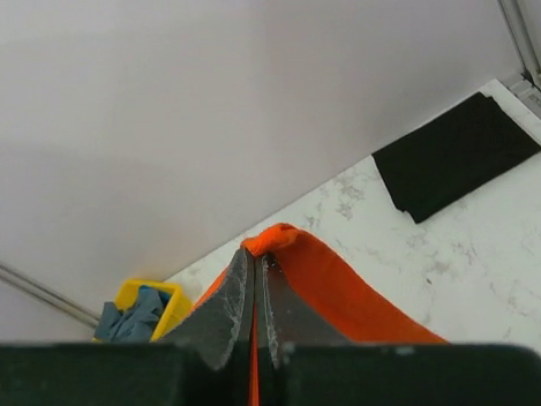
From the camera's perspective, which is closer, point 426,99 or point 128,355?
point 128,355

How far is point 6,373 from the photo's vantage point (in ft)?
0.107

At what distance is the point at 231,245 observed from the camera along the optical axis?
107.6 cm

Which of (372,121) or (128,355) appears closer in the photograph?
(128,355)

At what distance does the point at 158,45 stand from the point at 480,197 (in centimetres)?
59.6

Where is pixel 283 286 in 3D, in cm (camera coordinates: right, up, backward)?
(0.3, -2.0, -10.9)

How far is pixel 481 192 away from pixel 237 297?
2.401 feet

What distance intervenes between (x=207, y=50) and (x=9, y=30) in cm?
32.5

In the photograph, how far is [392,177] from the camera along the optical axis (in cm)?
86.5

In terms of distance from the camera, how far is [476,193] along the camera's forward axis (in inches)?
29.31

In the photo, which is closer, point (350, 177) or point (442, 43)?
point (442, 43)

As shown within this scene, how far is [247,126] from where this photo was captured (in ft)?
2.927

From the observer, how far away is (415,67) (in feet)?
2.760

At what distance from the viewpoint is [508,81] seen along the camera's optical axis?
0.863 meters

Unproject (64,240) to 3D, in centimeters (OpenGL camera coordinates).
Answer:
(-48.4, -8.8, -104.4)

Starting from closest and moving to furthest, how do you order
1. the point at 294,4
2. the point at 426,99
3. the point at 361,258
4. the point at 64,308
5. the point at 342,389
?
the point at 342,389
the point at 294,4
the point at 361,258
the point at 426,99
the point at 64,308

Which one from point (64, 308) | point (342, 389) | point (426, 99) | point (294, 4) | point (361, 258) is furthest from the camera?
point (64, 308)

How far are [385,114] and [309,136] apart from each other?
0.516 ft

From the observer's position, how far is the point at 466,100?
0.865 meters

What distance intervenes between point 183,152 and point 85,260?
40.7 cm

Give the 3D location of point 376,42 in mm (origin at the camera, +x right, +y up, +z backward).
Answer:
(189, 287, -801)

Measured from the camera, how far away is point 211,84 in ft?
2.707

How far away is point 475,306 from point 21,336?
981 mm
